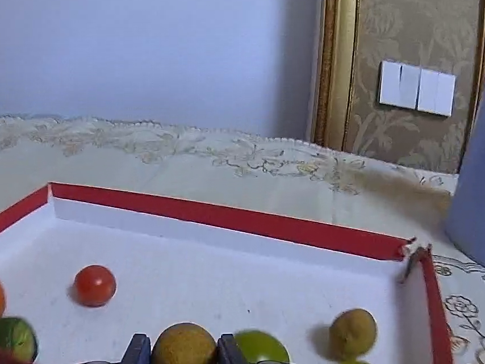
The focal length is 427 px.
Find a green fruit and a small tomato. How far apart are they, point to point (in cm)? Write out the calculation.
Green fruit: pixel (8, 337), depth ~ 20.5 cm
Small tomato: pixel (95, 286), depth ~ 25.8 cm
Offset in the image plane ~ 4.4 cm
Depth offset = 25.8 - 20.5 = 5.3 cm
Distance = sqrt(offset in the image plane**2 + depth offset**2) = sqrt(4.4**2 + 5.3**2) = 6.9 cm
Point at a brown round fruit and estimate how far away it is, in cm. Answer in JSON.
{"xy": [353, 332], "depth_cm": 21.7}
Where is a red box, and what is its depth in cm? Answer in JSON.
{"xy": [222, 212], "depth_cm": 32.3}
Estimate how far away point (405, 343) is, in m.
0.232
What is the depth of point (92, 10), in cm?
87.1
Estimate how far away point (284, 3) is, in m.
0.792
